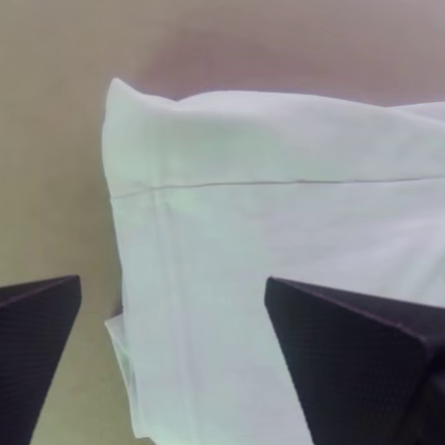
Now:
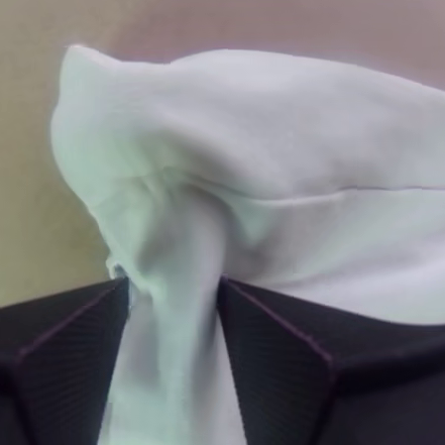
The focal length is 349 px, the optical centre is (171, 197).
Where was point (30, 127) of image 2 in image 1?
[75, 145]
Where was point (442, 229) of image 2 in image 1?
[394, 214]
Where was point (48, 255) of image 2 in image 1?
[91, 241]
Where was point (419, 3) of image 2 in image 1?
[369, 38]
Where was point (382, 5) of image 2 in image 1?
[338, 44]
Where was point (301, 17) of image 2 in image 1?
[272, 60]
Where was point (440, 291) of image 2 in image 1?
[399, 263]
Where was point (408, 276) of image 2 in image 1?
[368, 251]
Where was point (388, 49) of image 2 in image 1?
[342, 78]
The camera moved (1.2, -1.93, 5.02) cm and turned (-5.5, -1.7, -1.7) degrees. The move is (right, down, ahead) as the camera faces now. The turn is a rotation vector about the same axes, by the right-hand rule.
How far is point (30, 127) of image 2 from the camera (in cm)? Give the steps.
In image 1: (75, 145)
Lens distortion: too large to triangulate
Depth by eye: about 13.4 cm
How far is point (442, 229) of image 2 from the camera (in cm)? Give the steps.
In image 1: (394, 214)
Lens distortion: too large to triangulate
Depth by eye: about 13.6 cm
